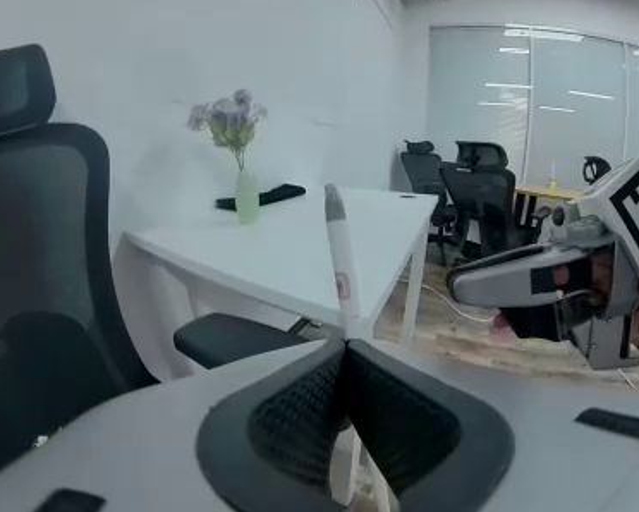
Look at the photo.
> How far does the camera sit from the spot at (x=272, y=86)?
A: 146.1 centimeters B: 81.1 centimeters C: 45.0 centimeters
B
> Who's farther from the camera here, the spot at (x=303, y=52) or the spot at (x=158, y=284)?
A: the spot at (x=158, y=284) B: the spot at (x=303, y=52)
B
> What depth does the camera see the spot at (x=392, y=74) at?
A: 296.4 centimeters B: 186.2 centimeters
B
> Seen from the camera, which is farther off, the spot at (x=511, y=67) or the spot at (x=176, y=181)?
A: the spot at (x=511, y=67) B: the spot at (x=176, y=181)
A
